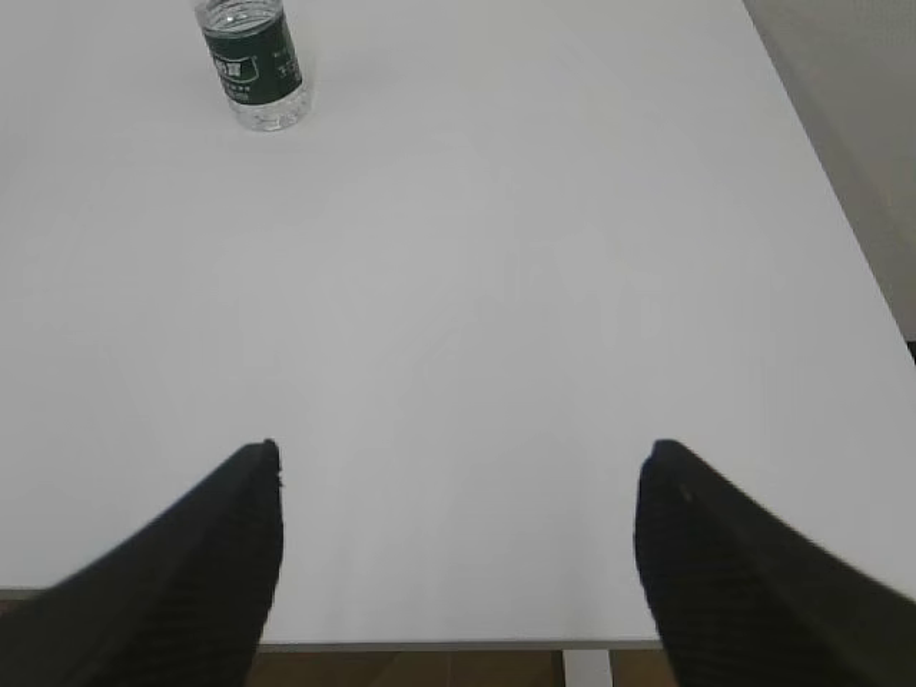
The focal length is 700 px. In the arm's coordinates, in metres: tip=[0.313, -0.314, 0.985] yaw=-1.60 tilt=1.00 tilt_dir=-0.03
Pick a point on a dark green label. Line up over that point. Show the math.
Dark green label: pixel (255, 63)
Where the gripper would land: (441, 652)
Error right in the picture ≈ -0.130 m
Error up in the picture ≈ 0.374 m
Picture right, in the arm's axes = (cos(yaw), sin(yaw)) = (cos(-1.60), sin(-1.60)) = (-0.029, -1.000)
Picture up, in the arm's axes = (-sin(yaw), cos(yaw)) = (1.000, -0.029)
Move = error right · picture right + error up · picture up = -0.130 · (-0.029, -1.000) + 0.374 · (1.000, -0.029) = (0.378, 0.119) m
Goal = tip + move = (0.313, -0.314) + (0.378, 0.119) = (0.691, -0.195) m
Distance to move = √(0.378² + 0.119²) = 0.396 m
Lined up before moving (within 0.02 m)? 0.396 ≥ 0.02, so no
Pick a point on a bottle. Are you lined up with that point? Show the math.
Bottle: pixel (246, 32)
Where the gripper would land: (441, 652)
Error right in the picture ≈ -0.131 m
Error up in the picture ≈ 0.377 m
Picture right, in the arm's axes = (cos(yaw), sin(yaw)) = (cos(-1.60), sin(-1.60)) = (-0.029, -1.000)
Picture up, in the arm's axes = (-sin(yaw), cos(yaw)) = (1.000, -0.029)
Move = error right · picture right + error up · picture up = -0.131 · (-0.029, -1.000) + 0.377 · (1.000, -0.029) = (0.381, 0.120) m
Goal = tip + move = (0.313, -0.314) + (0.381, 0.120) = (0.694, -0.194) m
Distance to move = √(0.381² + 0.120²) = 0.399 m
Lined up (within 0.02 m)? 0.399 ≥ 0.02, so no
